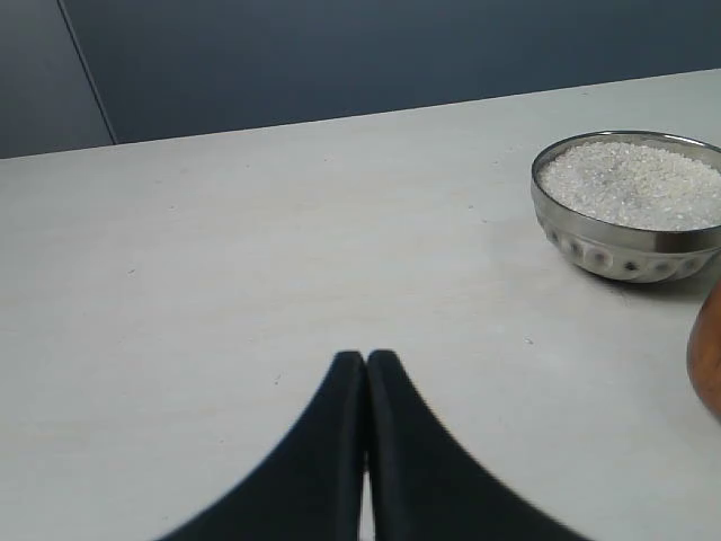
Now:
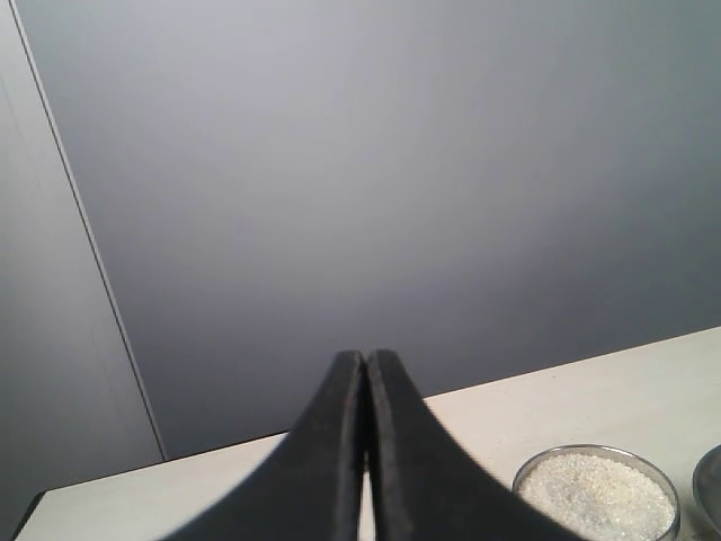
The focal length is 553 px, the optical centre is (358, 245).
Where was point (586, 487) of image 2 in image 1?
[626, 178]
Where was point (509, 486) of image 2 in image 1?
[517, 187]
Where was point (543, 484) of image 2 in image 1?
[573, 167]
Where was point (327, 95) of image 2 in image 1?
out of view
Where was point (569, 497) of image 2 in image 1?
[605, 183]
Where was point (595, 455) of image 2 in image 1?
[645, 145]
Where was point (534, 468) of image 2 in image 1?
[562, 153]
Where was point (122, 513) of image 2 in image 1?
[48, 183]
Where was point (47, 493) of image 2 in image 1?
out of view
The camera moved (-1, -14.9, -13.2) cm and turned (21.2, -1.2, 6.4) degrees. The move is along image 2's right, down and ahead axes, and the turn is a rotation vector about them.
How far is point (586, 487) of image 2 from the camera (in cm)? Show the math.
Match in image 1: (626, 178)
Lens distortion: small
Corrected for the turn = (626, 178) rotated by (-21.2, 1.2, -6.4) degrees = (647, 354)
Shift in y = 354 − 487 = -133 px
Pixels from centre = 354 − 245 = 109 px
Depth = (focal length × move down − pixels from centre × move ahead) ÷ shift = (553 × (-14.9) − 109 × (-13.2)) ÷ (-133) = (-8239.7 − (-1438.8)) ÷ (-133) = -6800.9 ÷ (-133) = 51.1 cm
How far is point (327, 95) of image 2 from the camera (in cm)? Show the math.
Match in image 1: out of view, so can't triangulate
Depth ≈ 89.7 cm
